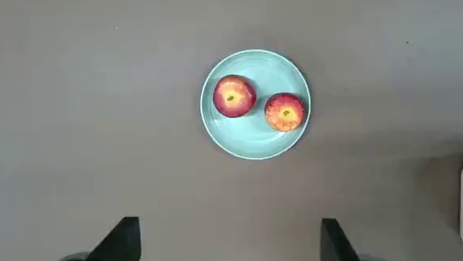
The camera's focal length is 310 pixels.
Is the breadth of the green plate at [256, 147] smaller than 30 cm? Yep.
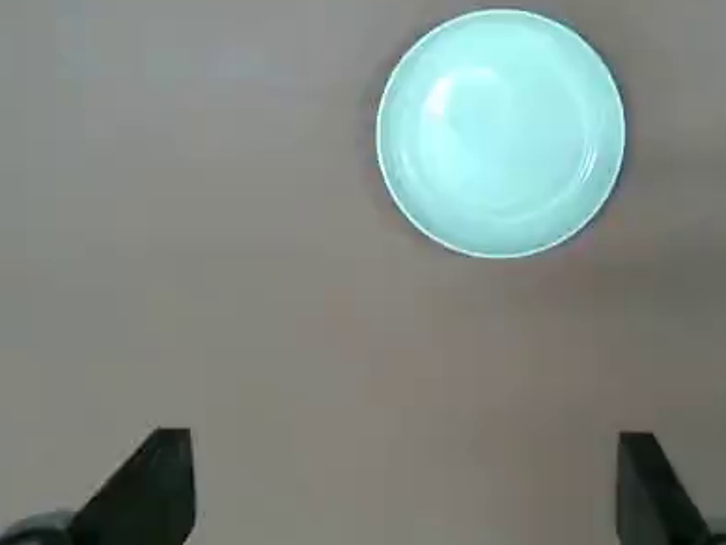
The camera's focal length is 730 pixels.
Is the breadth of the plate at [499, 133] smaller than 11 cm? Nope.
